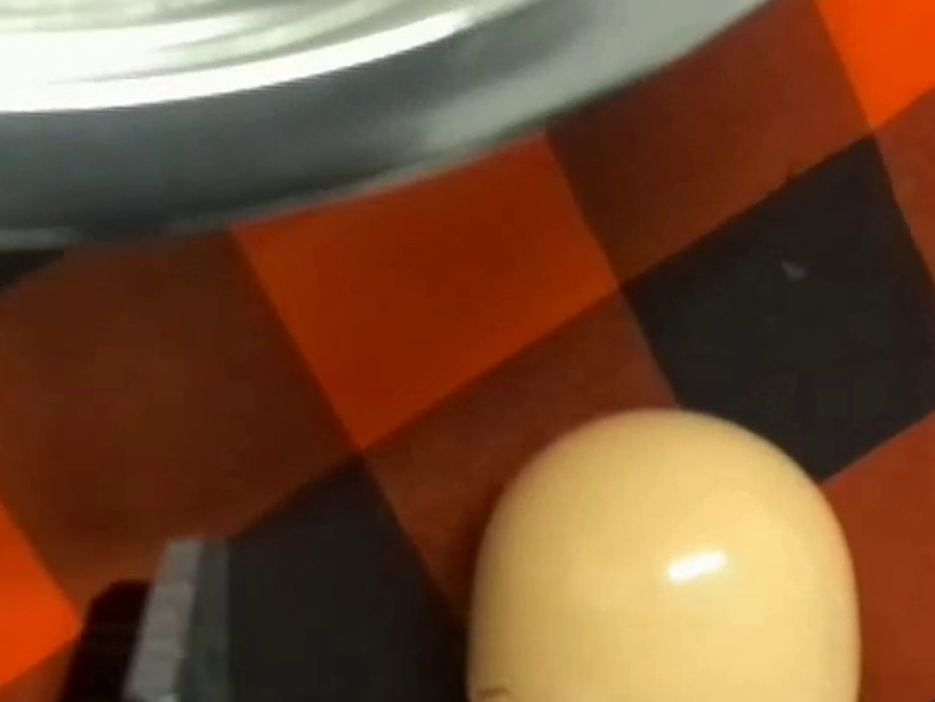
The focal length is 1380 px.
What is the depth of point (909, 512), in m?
0.196
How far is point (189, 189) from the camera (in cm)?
8.7
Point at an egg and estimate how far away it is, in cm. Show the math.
Pixel: (666, 657)
Edge pixels: (467, 664), (860, 664)
Size in pixels = 860 - 467 = 393 px
Actual size ~ 4.3 cm
Depth = focal length * actual size / size in pixels = 1380 * 4.3 / 393 = 15.1 cm
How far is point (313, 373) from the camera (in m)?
0.169
